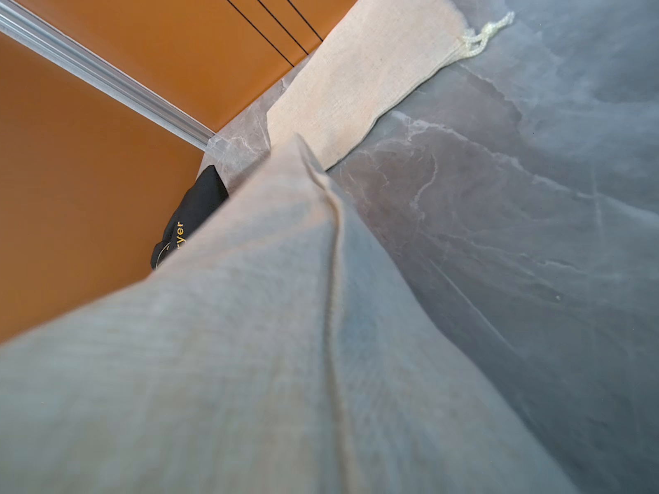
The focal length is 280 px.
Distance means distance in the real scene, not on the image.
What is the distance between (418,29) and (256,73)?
358 millimetres

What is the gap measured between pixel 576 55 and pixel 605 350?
0.152 metres

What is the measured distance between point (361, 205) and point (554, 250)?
13.3 centimetres

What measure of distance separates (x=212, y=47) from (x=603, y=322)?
596 mm

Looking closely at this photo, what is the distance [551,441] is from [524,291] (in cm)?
6.2

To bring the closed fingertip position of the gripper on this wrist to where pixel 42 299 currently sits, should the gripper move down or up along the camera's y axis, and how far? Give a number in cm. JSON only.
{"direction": "down", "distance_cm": 4.5}

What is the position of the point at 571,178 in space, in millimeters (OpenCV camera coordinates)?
(123, -33, 159)

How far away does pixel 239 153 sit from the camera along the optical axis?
48.8 centimetres

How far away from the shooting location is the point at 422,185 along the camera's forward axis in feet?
0.709

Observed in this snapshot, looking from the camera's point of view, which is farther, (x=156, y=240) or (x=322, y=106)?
(x=156, y=240)

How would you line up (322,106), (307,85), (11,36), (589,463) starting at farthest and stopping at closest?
(11,36)
(307,85)
(322,106)
(589,463)

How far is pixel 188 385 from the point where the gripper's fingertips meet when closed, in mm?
45

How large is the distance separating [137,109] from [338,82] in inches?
21.25

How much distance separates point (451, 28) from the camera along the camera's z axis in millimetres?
229

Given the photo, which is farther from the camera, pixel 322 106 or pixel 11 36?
pixel 11 36

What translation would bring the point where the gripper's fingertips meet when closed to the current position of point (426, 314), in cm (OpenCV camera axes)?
(7.1, -1.0, 8.8)

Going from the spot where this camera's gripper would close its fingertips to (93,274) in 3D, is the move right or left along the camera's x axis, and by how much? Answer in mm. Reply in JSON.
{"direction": "left", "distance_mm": 479}

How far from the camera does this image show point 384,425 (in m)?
0.109

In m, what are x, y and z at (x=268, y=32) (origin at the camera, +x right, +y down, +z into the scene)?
(-0.102, -0.327, 0.437)

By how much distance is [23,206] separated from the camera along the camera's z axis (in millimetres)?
446

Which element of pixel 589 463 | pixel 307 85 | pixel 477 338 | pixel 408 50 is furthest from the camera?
pixel 307 85

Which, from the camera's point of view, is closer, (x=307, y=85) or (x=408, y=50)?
(x=408, y=50)

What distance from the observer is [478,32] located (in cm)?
22.7

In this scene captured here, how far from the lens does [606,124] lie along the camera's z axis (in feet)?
0.516

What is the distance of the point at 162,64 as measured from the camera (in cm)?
51.4

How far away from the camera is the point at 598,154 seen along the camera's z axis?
0.510 feet

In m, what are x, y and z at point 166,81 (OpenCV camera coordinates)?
(-0.356, -0.336, 0.555)
